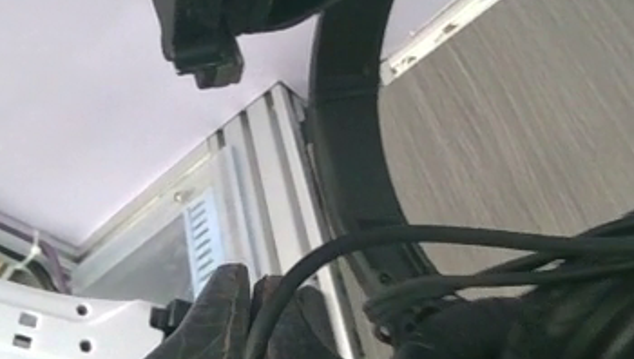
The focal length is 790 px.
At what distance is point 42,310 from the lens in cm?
37.3

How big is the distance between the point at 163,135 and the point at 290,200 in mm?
164

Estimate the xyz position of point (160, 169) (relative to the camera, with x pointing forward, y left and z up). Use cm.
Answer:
(74.1, 15.1, 0.9)

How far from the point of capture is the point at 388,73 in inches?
24.80

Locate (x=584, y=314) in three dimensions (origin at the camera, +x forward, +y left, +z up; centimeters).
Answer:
(14.0, -4.7, -2.4)

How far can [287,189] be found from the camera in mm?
622

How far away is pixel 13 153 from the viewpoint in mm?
686

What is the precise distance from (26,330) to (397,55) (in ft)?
1.25

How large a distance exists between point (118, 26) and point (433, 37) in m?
0.25

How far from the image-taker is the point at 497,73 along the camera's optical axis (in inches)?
21.12

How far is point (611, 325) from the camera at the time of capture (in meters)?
0.14

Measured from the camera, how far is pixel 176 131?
2.329ft

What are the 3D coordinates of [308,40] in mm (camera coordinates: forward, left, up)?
(665, 8, 117)

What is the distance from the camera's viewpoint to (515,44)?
53.7cm

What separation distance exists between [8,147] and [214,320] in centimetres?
62.5

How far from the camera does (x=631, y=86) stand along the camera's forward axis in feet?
1.53

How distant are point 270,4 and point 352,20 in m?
0.05
